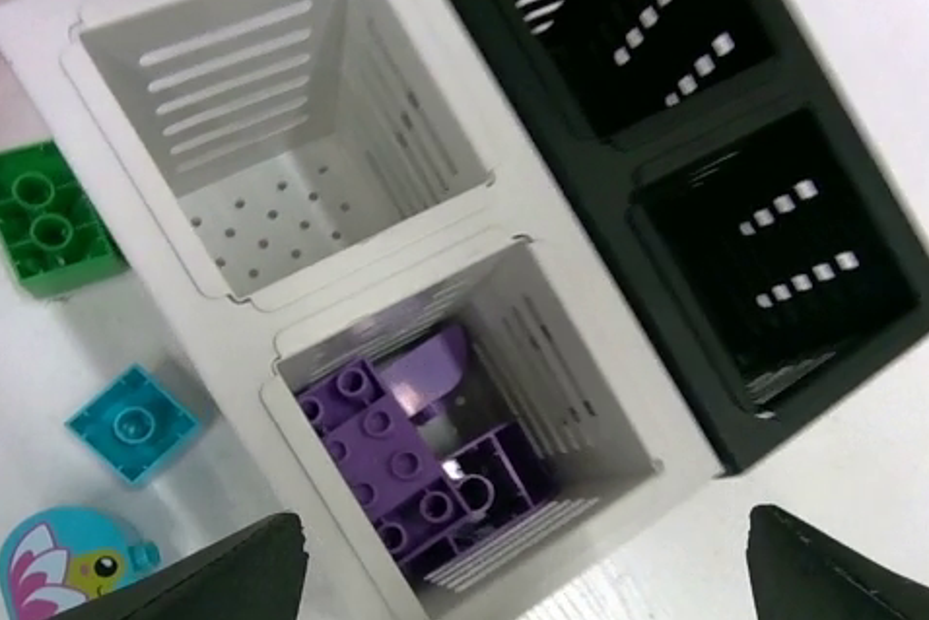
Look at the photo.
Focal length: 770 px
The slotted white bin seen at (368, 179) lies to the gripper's left.
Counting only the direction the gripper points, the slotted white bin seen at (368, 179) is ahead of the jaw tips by 19 centimeters.
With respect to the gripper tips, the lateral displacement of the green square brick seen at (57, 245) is 18 centimeters left.
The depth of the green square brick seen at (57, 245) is 28 centimeters.
